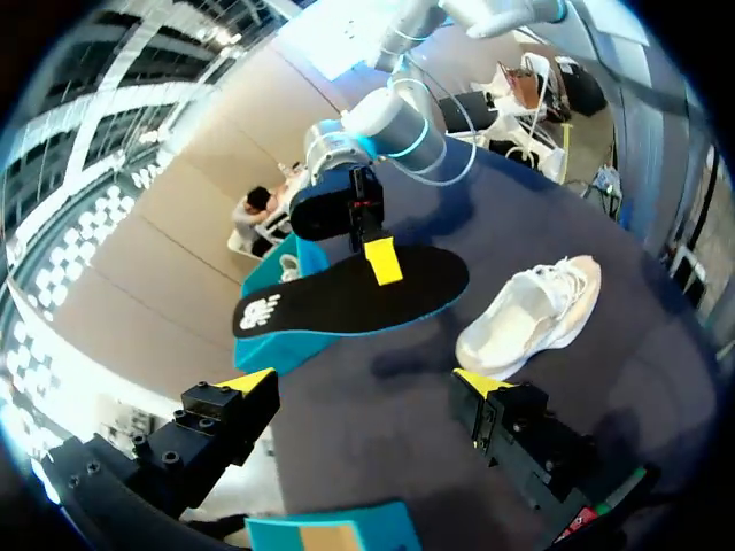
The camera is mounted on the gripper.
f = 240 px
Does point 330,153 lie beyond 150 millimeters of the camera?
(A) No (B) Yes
B
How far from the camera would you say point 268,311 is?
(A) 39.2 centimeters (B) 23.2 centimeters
B
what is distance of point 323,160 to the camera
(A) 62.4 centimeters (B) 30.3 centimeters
B
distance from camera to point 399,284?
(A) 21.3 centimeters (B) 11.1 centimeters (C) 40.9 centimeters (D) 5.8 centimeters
A
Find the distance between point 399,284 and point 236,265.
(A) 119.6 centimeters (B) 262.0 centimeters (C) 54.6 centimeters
B
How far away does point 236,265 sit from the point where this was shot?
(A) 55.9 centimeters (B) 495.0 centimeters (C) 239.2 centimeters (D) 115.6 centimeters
C
